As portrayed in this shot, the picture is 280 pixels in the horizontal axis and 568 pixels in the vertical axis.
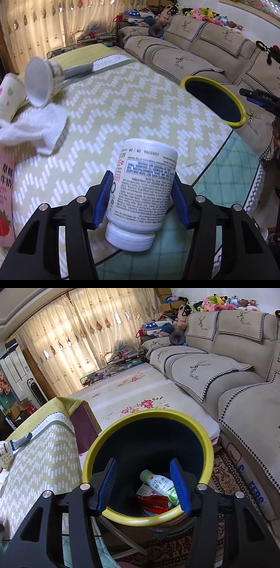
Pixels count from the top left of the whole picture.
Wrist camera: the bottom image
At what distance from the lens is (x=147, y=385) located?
1447 mm

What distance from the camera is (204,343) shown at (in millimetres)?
1199

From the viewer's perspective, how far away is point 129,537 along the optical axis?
595mm

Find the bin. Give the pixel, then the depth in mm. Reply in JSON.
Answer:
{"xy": [205, 439], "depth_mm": 191}

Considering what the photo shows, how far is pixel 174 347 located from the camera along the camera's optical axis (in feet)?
4.491

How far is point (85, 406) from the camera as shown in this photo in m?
0.528

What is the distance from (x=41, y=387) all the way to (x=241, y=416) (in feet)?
9.825

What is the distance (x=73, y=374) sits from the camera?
2.376 metres

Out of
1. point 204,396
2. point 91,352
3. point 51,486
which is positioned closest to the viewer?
point 51,486

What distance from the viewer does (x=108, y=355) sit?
94.30 inches

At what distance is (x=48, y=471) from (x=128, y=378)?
182.9 centimetres

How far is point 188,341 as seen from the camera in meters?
1.482

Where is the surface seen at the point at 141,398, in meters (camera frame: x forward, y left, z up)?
(1.283, -0.011, 0.289)

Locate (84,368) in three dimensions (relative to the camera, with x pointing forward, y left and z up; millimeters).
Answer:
(2410, 1172, 1238)

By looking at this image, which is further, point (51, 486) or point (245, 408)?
point (245, 408)

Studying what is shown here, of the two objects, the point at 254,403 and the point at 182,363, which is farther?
the point at 182,363

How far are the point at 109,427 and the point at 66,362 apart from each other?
273.0 cm

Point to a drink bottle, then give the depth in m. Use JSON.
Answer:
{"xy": [161, 485], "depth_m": 0.320}

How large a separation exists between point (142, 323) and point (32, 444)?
274.2 cm
